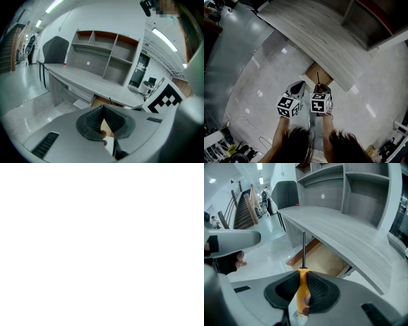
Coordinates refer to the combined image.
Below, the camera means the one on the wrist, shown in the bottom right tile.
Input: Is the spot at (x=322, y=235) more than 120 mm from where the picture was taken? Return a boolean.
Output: true
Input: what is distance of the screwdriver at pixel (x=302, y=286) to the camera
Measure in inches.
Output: 4.0 in
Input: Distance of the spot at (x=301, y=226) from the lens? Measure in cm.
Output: 20.6 cm
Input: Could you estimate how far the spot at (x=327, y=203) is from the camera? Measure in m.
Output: 0.479 m
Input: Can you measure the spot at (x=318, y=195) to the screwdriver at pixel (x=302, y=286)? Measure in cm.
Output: 77.0 cm
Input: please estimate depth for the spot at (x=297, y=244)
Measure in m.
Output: 1.073 m
